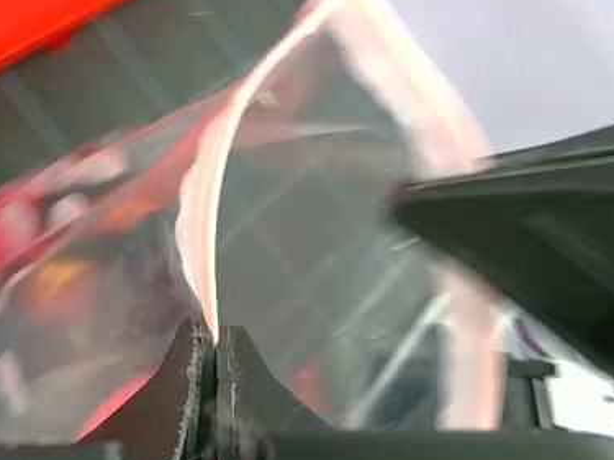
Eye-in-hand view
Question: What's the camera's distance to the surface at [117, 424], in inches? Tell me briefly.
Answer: Maybe 3.2 in.

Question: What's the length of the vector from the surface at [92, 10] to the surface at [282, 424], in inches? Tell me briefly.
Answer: Around 15.9 in, point to point.

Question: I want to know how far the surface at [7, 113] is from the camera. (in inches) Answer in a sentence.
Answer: I'd estimate 17.7 in.

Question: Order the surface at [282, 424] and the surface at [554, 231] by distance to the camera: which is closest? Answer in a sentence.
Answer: The surface at [282, 424] sits closer.

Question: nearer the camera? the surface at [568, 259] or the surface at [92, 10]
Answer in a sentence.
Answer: It's the surface at [568, 259].

